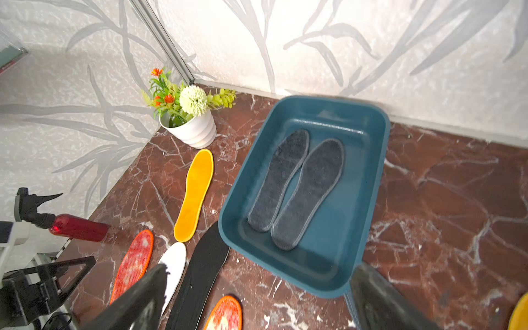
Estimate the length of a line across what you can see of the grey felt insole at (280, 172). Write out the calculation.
Real size ≈ 25.3 cm
Edge pixels: (253, 228), (302, 129)
Size in the image = √((302 − 253)² + (228 − 129)²) = 110 px
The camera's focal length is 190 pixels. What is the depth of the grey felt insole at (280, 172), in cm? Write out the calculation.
Depth = focal length × real size / size in the image = 190 × 25.3 / 110 = 43.7 cm
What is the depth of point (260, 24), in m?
0.450
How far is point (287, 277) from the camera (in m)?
0.286
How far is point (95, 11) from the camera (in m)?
0.500
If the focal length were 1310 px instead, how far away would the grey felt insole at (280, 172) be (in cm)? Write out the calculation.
Depth = focal length × real size / size in the image = 1310 × 25.3 / 110 = 301.3 cm
